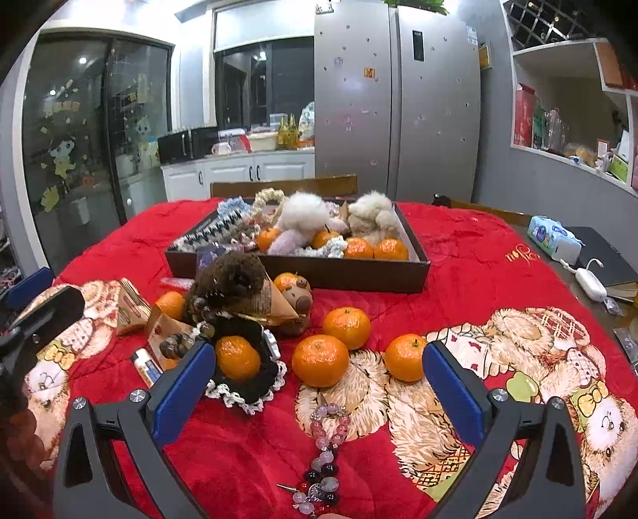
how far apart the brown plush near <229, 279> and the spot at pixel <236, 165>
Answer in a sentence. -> The actual distance between the brown plush near <229, 279> and the spot at pixel <236, 165> is close to 194.6 centimetres.
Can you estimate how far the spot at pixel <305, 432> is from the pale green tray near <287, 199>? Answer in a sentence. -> There isn't a pale green tray in this view.
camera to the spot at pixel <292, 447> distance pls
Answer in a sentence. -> Looking through the camera, the spot at pixel <292, 447> is about 12.5 centimetres away.
